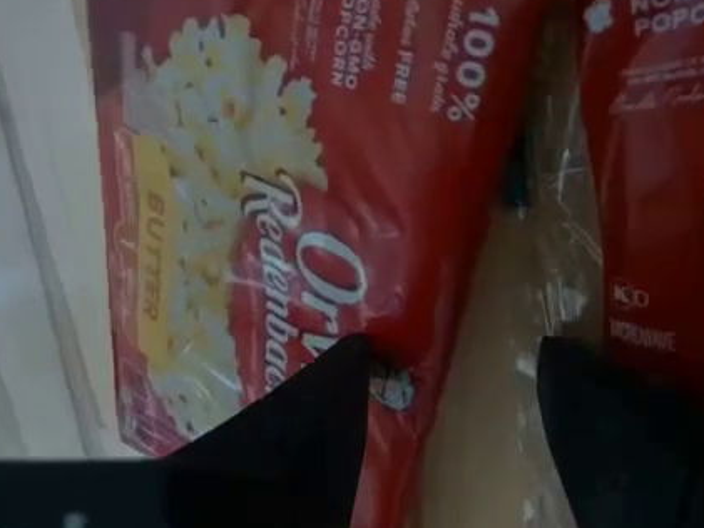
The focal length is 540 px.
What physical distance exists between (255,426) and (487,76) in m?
0.06

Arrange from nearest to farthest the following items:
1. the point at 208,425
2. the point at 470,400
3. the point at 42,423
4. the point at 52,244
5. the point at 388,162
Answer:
the point at 388,162 → the point at 470,400 → the point at 208,425 → the point at 52,244 → the point at 42,423

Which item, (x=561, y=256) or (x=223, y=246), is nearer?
(x=561, y=256)

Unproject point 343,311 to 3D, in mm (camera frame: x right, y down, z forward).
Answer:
(-1, 9, 105)

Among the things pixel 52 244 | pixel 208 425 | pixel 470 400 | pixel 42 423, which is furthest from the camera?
pixel 42 423

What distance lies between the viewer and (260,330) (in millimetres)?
120

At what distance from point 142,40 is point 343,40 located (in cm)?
5.0

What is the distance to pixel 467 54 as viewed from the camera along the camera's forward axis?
79 mm

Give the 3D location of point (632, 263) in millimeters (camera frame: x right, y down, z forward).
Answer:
(40, 0, 73)

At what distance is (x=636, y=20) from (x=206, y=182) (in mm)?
85

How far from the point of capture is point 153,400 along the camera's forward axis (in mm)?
151

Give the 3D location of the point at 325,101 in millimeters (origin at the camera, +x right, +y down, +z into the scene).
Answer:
(-4, -28, 94)

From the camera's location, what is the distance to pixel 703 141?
6.3 cm

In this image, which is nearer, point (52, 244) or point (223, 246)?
point (223, 246)

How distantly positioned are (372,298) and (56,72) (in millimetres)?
115

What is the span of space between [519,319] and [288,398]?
49 millimetres

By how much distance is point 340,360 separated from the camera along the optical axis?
0.09 m

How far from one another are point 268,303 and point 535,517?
0.07m

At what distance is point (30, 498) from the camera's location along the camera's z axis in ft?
0.12

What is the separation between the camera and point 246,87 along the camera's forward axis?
10.3 centimetres

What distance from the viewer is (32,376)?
0.696ft

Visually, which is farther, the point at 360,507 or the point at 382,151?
the point at 360,507

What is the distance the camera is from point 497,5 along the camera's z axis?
7.4 cm
